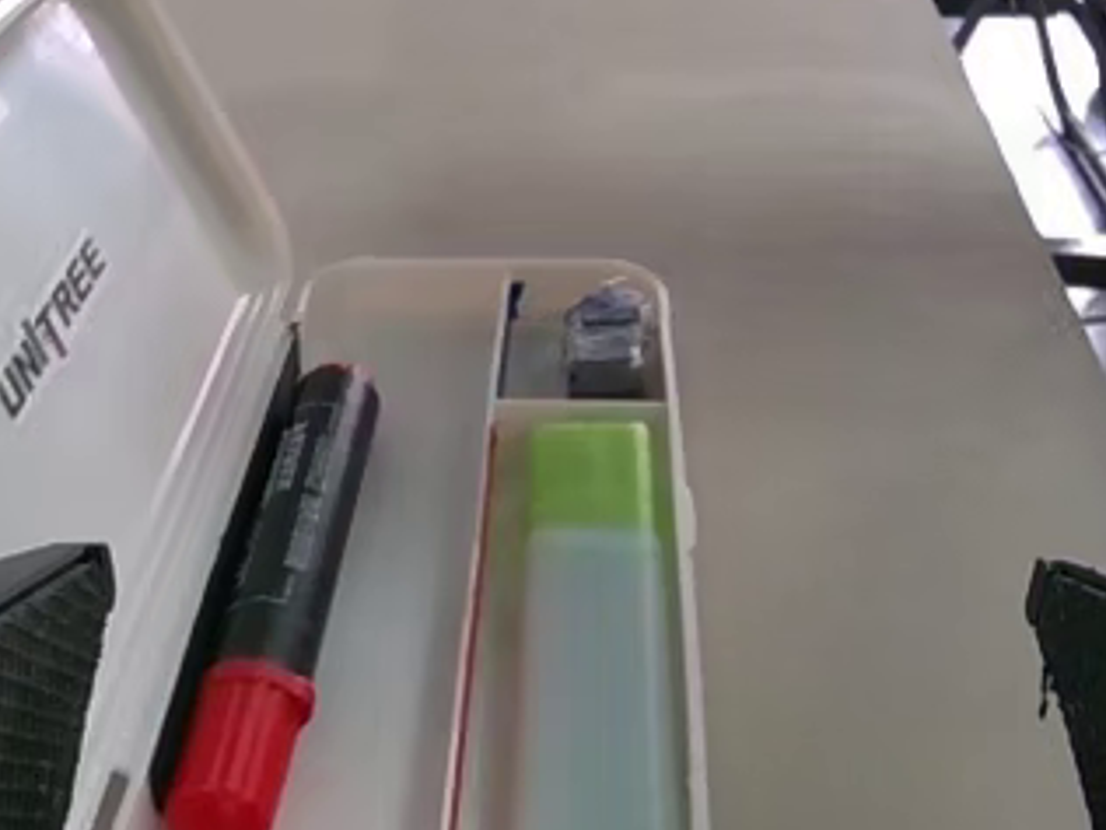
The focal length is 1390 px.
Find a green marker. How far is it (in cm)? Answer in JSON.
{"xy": [596, 821], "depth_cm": 20.5}
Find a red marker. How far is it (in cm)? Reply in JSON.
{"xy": [253, 702], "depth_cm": 21.8}
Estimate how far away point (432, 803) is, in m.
0.221
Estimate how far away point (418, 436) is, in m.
0.296
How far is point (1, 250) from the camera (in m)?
0.225
